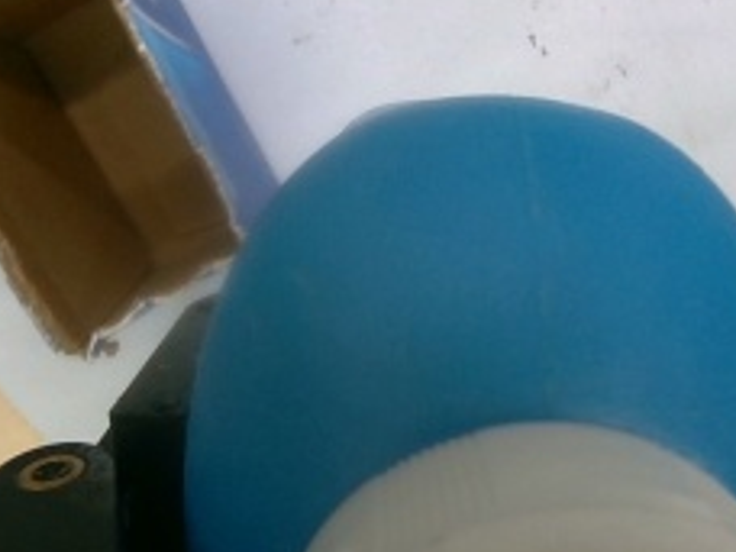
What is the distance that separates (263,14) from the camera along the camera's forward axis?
1.384 ft

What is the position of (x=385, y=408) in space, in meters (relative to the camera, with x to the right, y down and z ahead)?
(0.002, 0.014, 0.074)

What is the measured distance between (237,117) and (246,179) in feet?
0.283

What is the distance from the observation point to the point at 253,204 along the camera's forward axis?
0.325m

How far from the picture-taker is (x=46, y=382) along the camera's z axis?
1.575ft

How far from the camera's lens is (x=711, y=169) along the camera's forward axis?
45.7 centimetres

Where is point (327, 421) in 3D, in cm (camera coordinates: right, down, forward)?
(-0.4, 1.6, 7.6)

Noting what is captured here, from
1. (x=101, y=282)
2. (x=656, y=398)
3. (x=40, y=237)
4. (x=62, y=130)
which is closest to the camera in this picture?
(x=656, y=398)

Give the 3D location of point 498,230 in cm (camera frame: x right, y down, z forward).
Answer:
(1.5, -0.5, 7.9)

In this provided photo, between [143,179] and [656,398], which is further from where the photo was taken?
[143,179]

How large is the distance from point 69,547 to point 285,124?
390mm

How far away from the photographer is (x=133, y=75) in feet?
1.392

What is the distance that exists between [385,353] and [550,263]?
2.1cm

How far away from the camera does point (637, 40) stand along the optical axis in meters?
0.434

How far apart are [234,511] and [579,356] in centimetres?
4.2

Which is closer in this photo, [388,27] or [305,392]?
[305,392]

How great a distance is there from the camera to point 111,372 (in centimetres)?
47.7

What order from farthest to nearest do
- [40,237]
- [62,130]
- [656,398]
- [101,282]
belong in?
1. [62,130]
2. [101,282]
3. [40,237]
4. [656,398]

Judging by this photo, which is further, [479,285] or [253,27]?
[253,27]

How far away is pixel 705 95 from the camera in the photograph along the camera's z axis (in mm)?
445

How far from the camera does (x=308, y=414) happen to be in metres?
0.077

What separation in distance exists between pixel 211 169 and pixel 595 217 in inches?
8.73

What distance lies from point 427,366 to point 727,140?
45.1 cm
